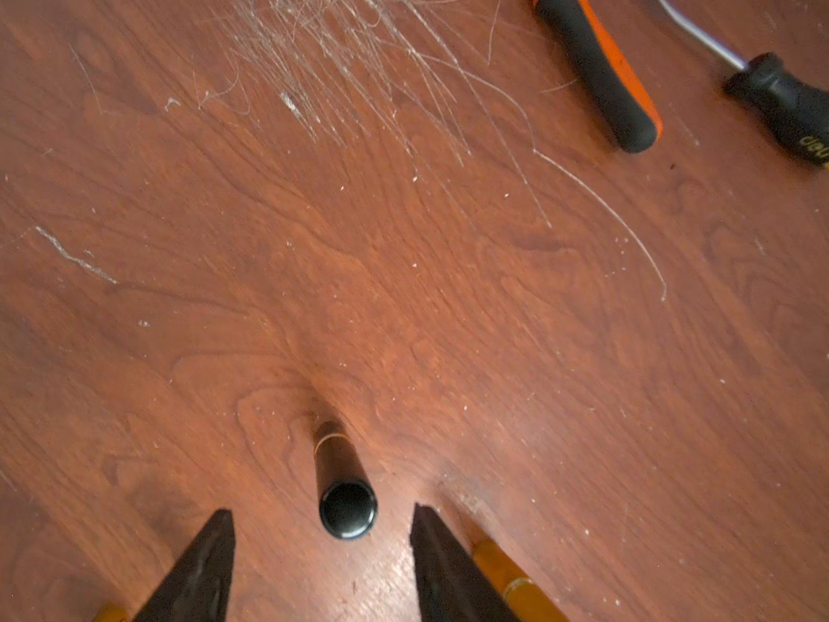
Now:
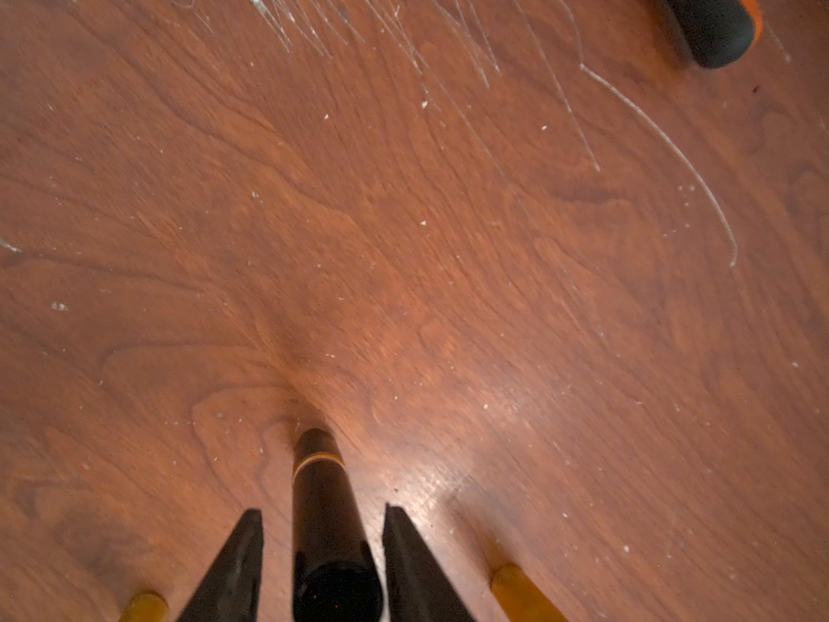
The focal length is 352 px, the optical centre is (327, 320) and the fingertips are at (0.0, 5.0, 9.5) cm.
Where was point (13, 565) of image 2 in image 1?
[97, 521]
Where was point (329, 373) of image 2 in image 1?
[341, 378]
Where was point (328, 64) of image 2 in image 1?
[344, 151]
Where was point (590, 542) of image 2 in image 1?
[555, 525]
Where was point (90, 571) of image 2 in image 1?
[154, 529]
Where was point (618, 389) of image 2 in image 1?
[573, 397]
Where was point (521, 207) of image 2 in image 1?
[490, 254]
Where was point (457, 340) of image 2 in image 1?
[441, 354]
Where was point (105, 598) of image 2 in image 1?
[164, 552]
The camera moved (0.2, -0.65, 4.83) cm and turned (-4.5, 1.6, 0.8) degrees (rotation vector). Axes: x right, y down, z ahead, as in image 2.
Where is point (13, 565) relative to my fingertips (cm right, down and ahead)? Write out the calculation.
Match in image 1: (97, 521)
Lens distortion: small
Without the rotation = (97, 521) rotated by (4.5, -1.6, -0.8) degrees = (95, 492)
Shift in x = 95 - 13 = 82 px
Pixels from centre = 95 - 327 = -232 px
Depth = (focal length · move right - pixels from centre · move ahead) / shift = (352 · 0.2 - (-232) · 4.83) / 82 = (70.4 - (-1120.56)) / 82 = 1190.96 / 82 = 14.5 cm
Right of the camera ≈ -13.0 cm
Down from the camera ≈ 9.5 cm
Offset = (right, down, depth) - fingertips = (-13.0, 9.5, 14.5) - (0.0, 5.0, 9.5) = (-13.0, 4.5, 5.0) cm
Between the fingers? no
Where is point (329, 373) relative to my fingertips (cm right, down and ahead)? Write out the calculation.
Match in image 1: (341, 378)
Lens distortion: small, but non-square pixels can throw off triangulation
Estimated depth ≈ 15.4 cm
Right of the camera = (x - centre x) · depth / focal length = (329 - 327) · 15.4 / 352 = 0.1 cm
Down from the camera = (y - centre y) · depth / focal length = (373 - 320) · 15.4 / 352 = 2.3 cm
Offset = (right, down, depth) - fingertips = (0.1, 2.3, 15.4) - (0.0, 5.0, 9.5) = (0.1, -2.7, 5.9) cm
Between the fingers? no
